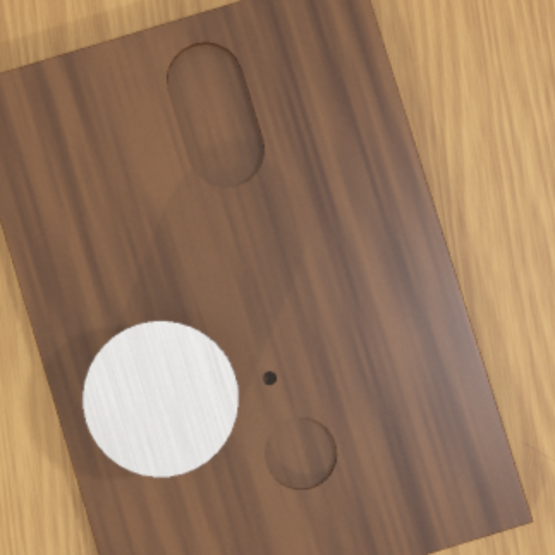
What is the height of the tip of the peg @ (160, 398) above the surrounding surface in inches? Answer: 1.5
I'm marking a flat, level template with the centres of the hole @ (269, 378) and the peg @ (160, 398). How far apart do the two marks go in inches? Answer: 1.5
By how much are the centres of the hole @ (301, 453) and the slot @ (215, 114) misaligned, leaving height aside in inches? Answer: 5.2
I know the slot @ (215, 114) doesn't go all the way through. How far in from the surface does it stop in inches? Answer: 0.2
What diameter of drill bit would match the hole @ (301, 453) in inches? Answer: 1.1
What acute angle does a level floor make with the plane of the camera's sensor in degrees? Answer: 3
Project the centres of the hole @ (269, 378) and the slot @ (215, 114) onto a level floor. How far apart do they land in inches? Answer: 4.0
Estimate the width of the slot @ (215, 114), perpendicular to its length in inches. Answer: 1.1
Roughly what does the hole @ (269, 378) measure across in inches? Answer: 0.2
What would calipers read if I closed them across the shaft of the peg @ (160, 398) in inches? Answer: 2.1
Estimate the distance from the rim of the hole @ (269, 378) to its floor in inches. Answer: 0.3
